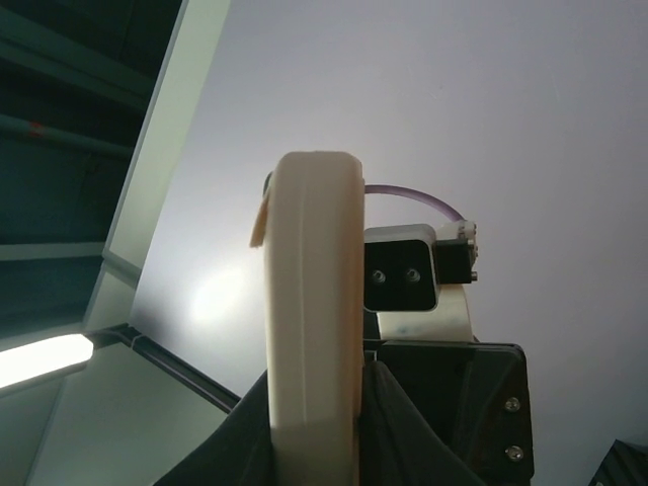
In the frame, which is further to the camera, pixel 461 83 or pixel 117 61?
pixel 117 61

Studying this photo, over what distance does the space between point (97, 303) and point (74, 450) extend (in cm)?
38.2

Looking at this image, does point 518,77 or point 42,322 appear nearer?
point 518,77

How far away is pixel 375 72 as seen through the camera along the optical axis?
69.5 centimetres

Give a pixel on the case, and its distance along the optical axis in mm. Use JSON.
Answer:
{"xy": [313, 304], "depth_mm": 66}

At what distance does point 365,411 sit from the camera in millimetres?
73

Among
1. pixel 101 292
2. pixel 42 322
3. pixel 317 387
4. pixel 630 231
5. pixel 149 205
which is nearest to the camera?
pixel 317 387

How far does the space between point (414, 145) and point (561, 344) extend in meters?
0.392

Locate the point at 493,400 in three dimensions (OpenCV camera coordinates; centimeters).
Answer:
(7.0, 6.6, 16.3)

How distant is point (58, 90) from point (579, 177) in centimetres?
241.2

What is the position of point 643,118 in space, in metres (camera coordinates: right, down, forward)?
(0.458, -0.175, 0.560)

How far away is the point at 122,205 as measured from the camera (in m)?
1.086

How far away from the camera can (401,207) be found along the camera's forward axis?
26.98 inches

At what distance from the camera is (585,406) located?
0.596 m

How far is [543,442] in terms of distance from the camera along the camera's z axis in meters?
0.619

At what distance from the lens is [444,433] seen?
19.4cm

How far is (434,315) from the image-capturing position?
0.701 feet

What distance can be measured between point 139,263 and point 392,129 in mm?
767
